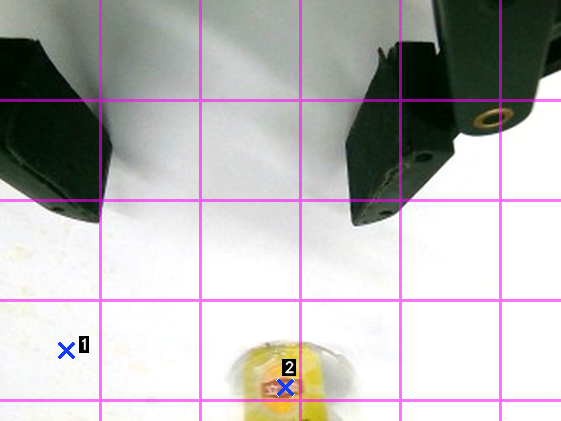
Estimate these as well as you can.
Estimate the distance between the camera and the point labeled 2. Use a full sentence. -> The point labeled 2 lies at roughly 13.1 cm from the camera.
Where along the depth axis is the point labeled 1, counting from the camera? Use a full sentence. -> The point labeled 1 has a depth from the camera of 14.0 cm.
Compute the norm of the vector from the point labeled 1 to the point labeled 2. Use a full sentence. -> Taking depth into account, the point labeled 1 and the point labeled 2 are 8.4 cm apart.
